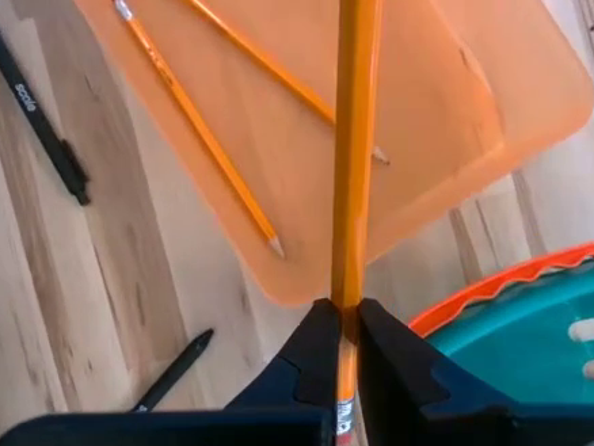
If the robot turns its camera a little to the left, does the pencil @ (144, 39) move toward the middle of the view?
yes
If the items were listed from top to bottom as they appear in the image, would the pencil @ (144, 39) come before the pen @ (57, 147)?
yes
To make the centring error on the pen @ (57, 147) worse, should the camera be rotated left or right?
right
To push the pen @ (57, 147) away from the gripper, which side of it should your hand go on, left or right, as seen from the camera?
right
